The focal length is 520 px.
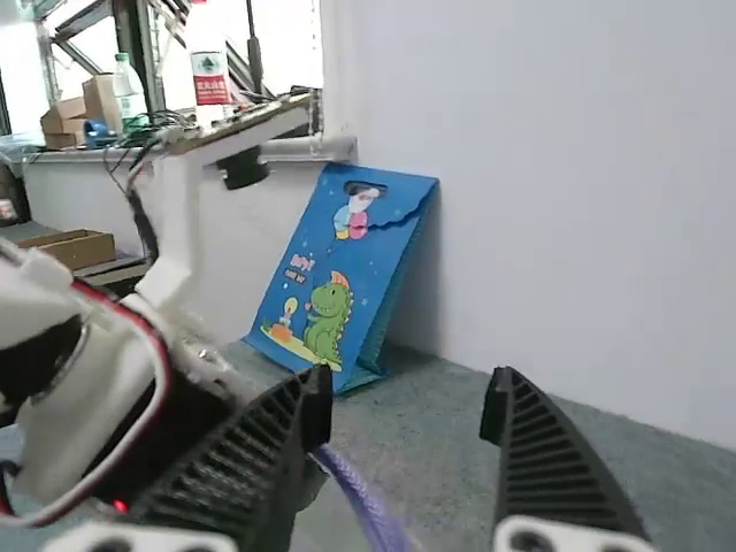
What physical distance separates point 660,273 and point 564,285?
8.7cm

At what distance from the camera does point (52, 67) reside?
195.2 centimetres

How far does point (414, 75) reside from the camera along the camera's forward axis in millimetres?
568

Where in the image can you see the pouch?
(359, 498)

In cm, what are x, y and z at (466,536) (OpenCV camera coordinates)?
(6.0, 18.1, 36.3)

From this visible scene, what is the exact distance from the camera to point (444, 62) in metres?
0.539

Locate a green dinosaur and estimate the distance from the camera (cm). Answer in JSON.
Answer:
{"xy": [328, 316], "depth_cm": 59.7}

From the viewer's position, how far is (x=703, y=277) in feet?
1.359

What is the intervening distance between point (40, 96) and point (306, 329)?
2.027m

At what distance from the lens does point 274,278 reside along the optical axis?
67.9cm

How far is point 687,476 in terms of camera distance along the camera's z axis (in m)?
0.403

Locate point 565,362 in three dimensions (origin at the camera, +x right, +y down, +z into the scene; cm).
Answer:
(18.5, 8.6, 51.8)

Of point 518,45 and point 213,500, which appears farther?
point 518,45

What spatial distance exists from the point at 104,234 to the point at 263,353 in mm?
741

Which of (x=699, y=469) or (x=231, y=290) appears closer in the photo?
(x=699, y=469)

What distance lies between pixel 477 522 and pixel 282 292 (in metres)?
0.379

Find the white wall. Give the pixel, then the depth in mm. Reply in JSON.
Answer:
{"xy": [552, 173], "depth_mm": 482}

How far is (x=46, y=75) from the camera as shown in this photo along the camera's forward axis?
6.444 ft

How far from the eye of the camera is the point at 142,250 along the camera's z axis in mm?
1184

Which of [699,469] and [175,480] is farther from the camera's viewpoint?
[699,469]
